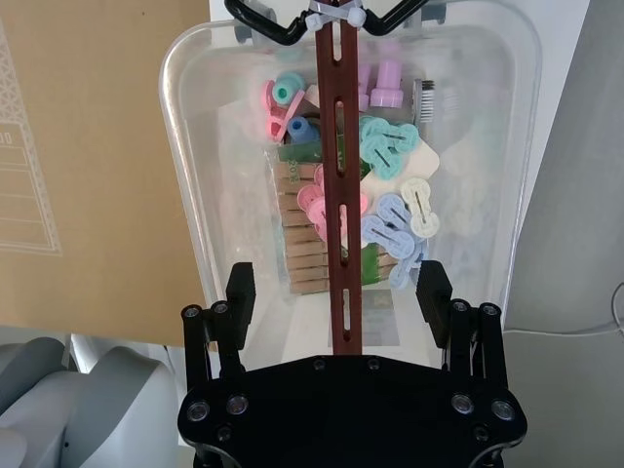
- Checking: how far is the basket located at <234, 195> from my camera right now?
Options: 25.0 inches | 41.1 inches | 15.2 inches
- 15.2 inches
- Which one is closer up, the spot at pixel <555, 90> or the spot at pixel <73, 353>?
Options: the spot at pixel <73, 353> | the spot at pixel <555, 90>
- the spot at pixel <555, 90>
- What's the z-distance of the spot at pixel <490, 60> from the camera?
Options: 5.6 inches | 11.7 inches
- 11.7 inches
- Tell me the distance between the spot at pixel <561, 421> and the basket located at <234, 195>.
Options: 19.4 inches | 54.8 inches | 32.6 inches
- 54.8 inches
